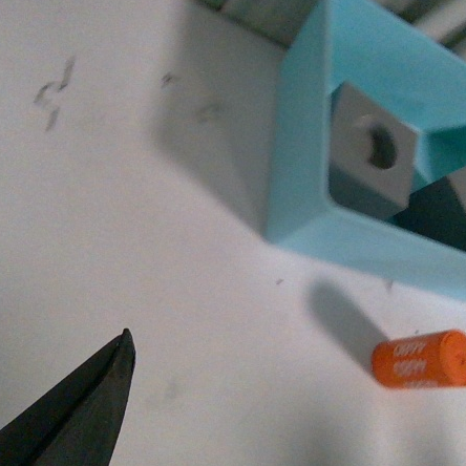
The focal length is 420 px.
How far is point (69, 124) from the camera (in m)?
0.321
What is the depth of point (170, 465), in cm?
28.2
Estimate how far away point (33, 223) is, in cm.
28.8
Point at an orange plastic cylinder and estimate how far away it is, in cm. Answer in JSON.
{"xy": [430, 360], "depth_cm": 33.1}
